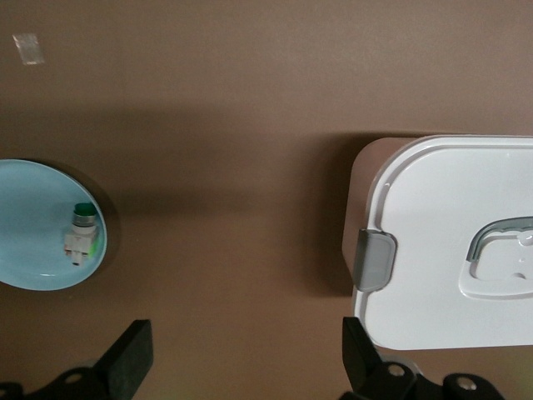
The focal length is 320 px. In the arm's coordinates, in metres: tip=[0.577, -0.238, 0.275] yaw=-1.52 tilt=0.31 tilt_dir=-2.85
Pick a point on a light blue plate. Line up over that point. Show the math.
Light blue plate: at (39, 196)
Spot straight below the gripper: (244, 171)
Offset right in the picture ~ -0.264 m
Offset up in the picture ~ -0.020 m
Picture right, in the arm's axes = (cos(yaw), sin(yaw)) = (cos(-1.52), sin(-1.52)) = (0.051, -0.999)
Picture up, in the arm's axes = (-sin(yaw), cos(yaw)) = (0.999, 0.051)
Move = offset right * picture right + offset up * picture up = -0.264 * (0.051, -0.999) + (-0.020) * (0.999, 0.051) = (-0.033, 0.263) m
Goal = tip + move = (0.577, -0.238) + (-0.033, 0.263) = (0.544, 0.025) m
Length of the move = sqrt((-0.033)**2 + 0.263**2) = 0.265 m
Already lined up (within 0.02 m)? 0.265 >= 0.02, so no
